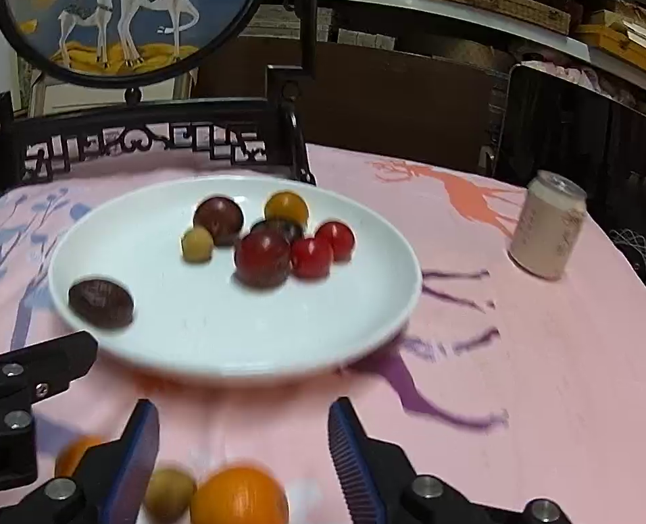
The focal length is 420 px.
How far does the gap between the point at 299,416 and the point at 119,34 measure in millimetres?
414

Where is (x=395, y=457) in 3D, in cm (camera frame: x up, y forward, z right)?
(-4.6, 9.0, 1.9)

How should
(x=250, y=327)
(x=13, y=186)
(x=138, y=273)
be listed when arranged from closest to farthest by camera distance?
(x=250, y=327)
(x=138, y=273)
(x=13, y=186)

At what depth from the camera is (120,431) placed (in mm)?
178

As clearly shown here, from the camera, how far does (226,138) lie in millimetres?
464

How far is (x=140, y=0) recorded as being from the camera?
1.143 feet

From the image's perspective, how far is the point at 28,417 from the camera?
2.90 inches

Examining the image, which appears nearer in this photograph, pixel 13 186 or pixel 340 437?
pixel 340 437

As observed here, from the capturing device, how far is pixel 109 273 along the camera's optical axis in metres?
0.276

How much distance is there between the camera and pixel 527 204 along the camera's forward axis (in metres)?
0.366

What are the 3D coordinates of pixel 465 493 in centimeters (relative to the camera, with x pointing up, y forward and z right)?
(-11.1, 17.5, 7.6)

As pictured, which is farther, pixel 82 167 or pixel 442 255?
pixel 82 167

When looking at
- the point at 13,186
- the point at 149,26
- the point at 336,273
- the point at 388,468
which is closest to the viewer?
the point at 388,468

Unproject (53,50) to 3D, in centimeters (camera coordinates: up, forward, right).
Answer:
(24.1, 33.8, -27.4)

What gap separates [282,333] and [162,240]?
14.6 centimetres

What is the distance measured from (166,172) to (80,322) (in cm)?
31.4

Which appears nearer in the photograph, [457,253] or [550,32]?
[457,253]

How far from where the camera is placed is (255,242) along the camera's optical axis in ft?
0.910

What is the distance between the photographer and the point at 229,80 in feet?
3.644

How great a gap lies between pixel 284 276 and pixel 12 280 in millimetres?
217

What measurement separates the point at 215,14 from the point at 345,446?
17.43 inches

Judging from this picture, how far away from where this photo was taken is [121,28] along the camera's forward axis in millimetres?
357

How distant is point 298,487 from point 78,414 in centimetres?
12.1
